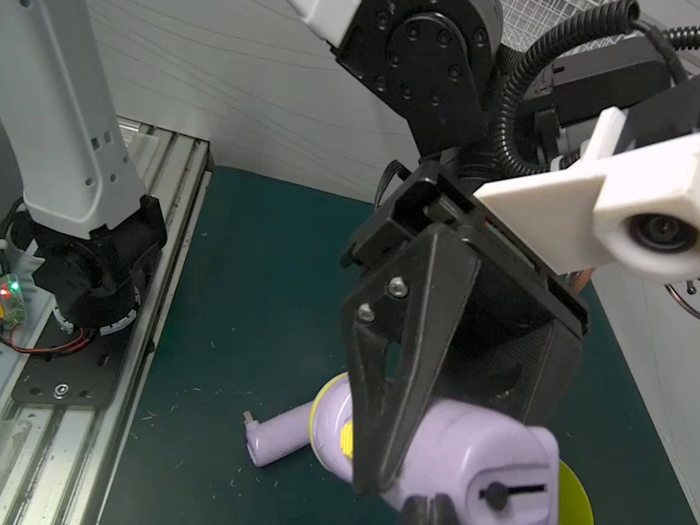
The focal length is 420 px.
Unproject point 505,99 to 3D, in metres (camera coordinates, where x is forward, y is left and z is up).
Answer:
(0.190, -0.074, 0.071)

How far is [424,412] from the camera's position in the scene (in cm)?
12.0

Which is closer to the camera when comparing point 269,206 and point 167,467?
point 167,467

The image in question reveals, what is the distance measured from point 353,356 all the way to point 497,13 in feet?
0.549

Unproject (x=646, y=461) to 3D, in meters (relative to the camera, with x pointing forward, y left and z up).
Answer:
(0.569, -0.458, -0.288)

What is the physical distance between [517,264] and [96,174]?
32.5 cm

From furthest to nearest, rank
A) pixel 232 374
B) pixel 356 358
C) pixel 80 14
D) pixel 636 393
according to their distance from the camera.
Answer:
pixel 636 393
pixel 232 374
pixel 80 14
pixel 356 358

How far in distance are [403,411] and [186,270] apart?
0.490 meters

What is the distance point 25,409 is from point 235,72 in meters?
0.461

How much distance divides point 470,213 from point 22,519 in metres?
0.419

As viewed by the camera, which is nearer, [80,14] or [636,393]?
[80,14]

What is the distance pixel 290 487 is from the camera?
428 millimetres

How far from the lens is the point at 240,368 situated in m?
0.497

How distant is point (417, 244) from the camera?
0.493ft

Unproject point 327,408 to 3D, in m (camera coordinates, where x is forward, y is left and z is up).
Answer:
(0.169, 0.008, -0.054)

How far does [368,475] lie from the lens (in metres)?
0.116

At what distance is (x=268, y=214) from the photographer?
666 mm

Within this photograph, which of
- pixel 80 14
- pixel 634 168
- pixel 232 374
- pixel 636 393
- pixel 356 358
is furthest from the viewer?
pixel 636 393

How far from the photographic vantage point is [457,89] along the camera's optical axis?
0.202 m

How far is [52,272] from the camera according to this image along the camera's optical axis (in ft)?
1.376

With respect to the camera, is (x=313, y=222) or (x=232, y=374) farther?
(x=313, y=222)

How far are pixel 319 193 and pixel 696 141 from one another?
26.04 inches

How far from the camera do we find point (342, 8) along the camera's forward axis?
20.9cm
